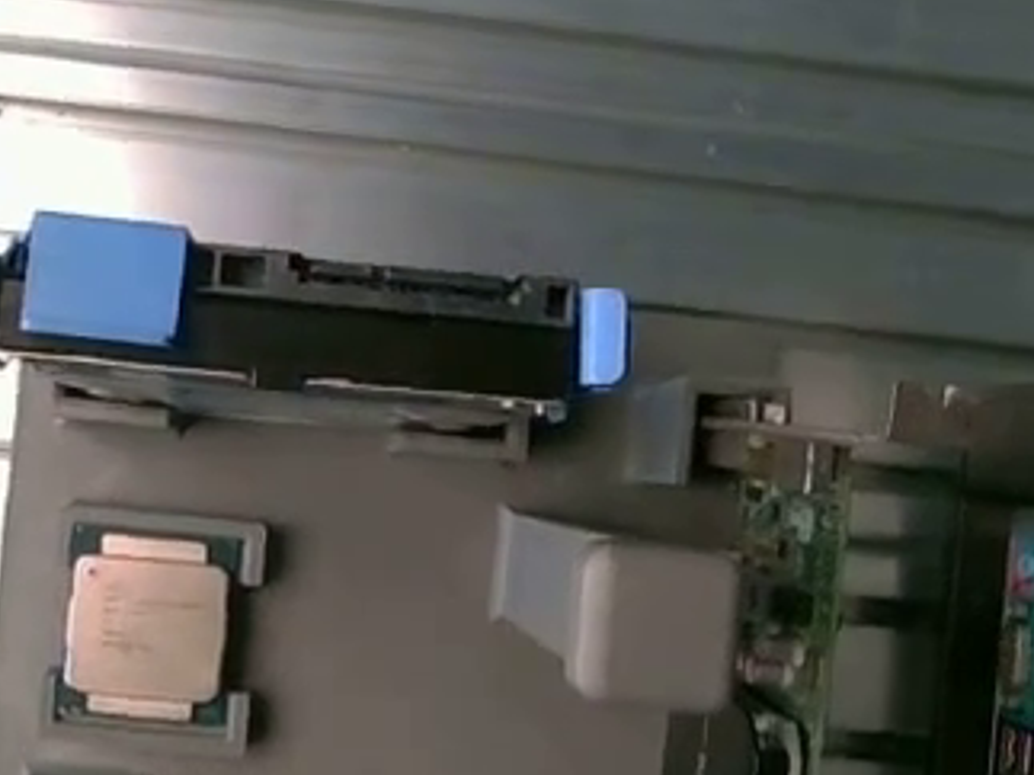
Prompt: Exceeds 3.7 in in width: the processor chip?
Response: no

